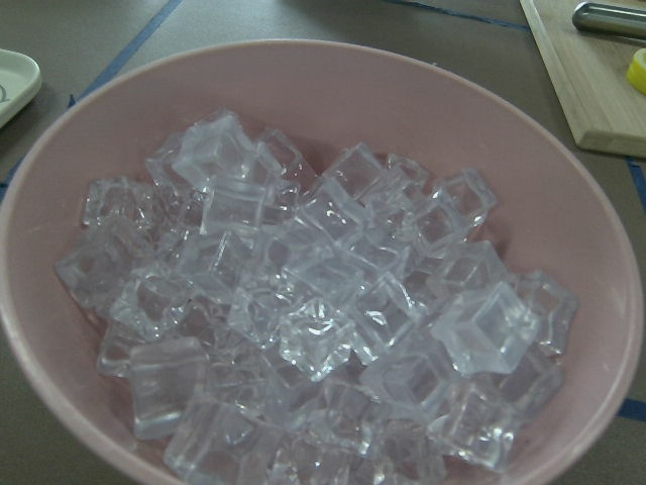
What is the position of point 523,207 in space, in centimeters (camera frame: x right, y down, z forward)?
(8.6, -1.6, 20.3)

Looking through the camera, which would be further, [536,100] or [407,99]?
[536,100]

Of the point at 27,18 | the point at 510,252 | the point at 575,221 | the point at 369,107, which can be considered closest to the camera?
the point at 575,221

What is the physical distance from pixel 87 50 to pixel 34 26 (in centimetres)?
5.7

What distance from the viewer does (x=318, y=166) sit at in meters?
0.24

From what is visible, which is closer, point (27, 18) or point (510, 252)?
point (510, 252)

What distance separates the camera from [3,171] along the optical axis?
0.28m

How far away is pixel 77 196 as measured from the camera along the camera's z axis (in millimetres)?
174

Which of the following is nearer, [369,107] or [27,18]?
[369,107]

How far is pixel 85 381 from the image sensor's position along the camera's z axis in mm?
129

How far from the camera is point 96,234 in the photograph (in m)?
0.17

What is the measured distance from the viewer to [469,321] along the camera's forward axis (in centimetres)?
15.6

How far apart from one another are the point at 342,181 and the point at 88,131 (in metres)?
0.11

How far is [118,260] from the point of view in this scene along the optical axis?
166 mm

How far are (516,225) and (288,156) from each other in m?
0.11

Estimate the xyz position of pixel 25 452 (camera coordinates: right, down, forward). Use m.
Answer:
(-0.117, 0.082, 0.184)

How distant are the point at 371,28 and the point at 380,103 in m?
0.25

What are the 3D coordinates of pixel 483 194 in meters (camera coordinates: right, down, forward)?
(0.072, -0.023, 0.211)

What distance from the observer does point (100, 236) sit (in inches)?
6.52

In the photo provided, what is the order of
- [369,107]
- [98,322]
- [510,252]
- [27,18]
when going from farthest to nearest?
1. [27,18]
2. [369,107]
3. [510,252]
4. [98,322]

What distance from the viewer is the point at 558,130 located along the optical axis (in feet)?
1.21

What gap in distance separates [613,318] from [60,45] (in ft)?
1.35

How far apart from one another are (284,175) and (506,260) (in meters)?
0.11
